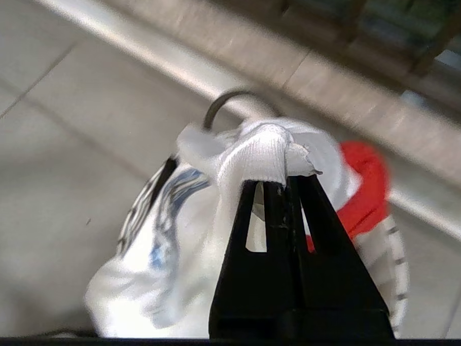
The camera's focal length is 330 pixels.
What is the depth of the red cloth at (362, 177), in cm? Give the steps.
Physical size ≈ 11.2 cm
Endpoints: (362, 233), (363, 144)
Size in the image = √((363 - 362)² + (233 - 144)²) = 89 px
Distance = focal length × physical size / size in the image = 330 × 11.2 / 89 = 41.5 cm
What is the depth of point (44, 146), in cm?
86.2
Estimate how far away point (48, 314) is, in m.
0.71
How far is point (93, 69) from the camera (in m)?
0.94
